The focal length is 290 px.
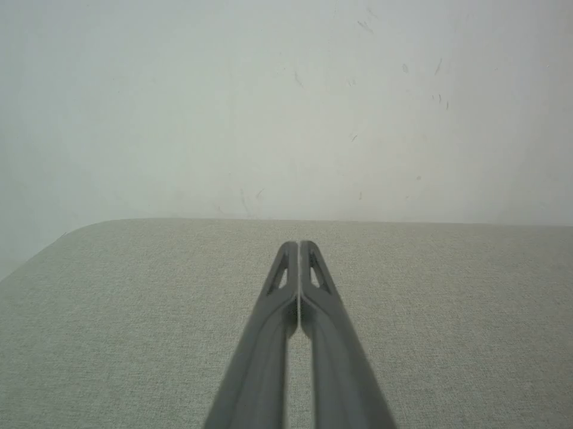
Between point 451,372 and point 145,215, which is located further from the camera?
point 145,215

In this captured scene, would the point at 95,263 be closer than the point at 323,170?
Yes

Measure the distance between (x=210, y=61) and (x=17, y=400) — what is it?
21.11 inches

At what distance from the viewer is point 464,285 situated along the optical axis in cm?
32.9

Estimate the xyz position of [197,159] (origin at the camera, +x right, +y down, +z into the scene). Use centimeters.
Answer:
(-18.7, -11.6, 63.6)

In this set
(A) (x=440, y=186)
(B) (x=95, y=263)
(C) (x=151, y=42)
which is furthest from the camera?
(A) (x=440, y=186)

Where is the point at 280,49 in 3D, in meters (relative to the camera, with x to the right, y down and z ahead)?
(-0.012, -0.303, 0.531)

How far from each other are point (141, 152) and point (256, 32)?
0.340 metres

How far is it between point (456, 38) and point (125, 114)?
2.146 feet

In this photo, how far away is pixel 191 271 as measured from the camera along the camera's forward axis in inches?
14.95

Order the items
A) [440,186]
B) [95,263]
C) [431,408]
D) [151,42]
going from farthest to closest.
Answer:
[440,186] → [151,42] → [95,263] → [431,408]

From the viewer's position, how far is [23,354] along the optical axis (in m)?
0.281

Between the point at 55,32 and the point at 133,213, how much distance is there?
377 mm

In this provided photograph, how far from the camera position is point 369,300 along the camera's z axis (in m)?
0.312

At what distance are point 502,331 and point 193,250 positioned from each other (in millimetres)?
382

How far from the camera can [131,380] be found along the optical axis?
25.0 centimetres

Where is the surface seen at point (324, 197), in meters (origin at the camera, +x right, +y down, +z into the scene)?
(0.087, -0.038, 0.659)

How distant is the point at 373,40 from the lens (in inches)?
20.23

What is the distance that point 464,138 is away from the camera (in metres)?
0.582

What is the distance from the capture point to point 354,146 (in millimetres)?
603

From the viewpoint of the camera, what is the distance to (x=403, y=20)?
0.496 meters

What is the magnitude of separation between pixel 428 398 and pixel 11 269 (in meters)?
1.012

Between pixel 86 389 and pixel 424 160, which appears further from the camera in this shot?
pixel 424 160
